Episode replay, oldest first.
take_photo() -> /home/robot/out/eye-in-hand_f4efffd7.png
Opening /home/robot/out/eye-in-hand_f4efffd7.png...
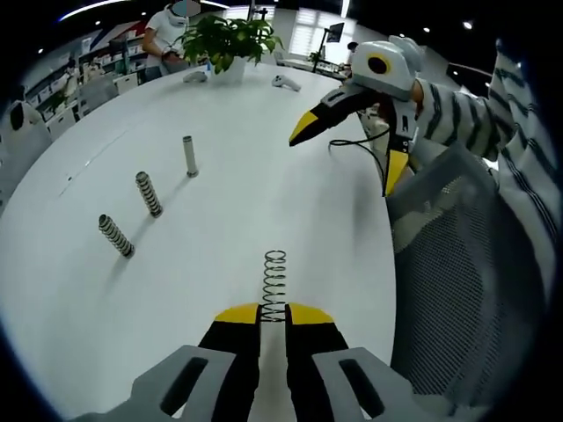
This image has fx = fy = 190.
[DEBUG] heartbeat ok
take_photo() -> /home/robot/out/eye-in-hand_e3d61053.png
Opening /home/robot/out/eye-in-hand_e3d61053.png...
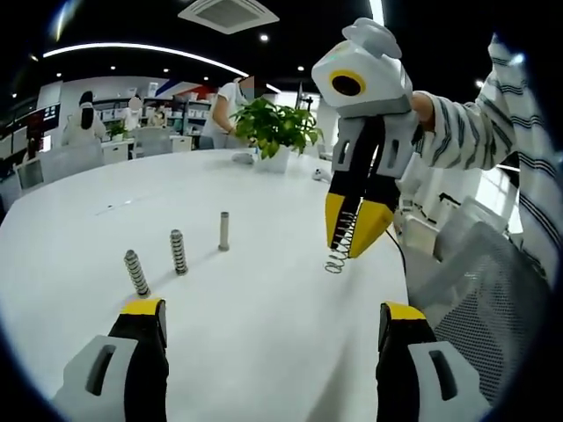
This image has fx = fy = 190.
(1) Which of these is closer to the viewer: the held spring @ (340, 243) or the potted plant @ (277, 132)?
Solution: the held spring
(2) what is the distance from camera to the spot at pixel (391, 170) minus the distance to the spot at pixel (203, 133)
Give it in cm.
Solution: -128.5 centimetres
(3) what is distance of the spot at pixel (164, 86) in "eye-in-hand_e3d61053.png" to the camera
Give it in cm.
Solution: 403.0 centimetres
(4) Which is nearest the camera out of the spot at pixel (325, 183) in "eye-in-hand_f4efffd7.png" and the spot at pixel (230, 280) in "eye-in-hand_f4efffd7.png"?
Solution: the spot at pixel (230, 280) in "eye-in-hand_f4efffd7.png"
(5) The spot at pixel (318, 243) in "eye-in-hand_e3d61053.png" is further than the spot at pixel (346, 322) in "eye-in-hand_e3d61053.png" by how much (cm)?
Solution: 15.1 centimetres
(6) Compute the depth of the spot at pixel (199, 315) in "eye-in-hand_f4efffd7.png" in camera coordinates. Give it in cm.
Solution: 13.4 centimetres
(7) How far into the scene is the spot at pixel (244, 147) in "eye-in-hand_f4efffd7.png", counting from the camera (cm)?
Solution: 29.3 centimetres
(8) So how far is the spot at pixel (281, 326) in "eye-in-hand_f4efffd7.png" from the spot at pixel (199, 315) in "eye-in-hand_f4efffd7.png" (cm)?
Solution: 7.1 centimetres
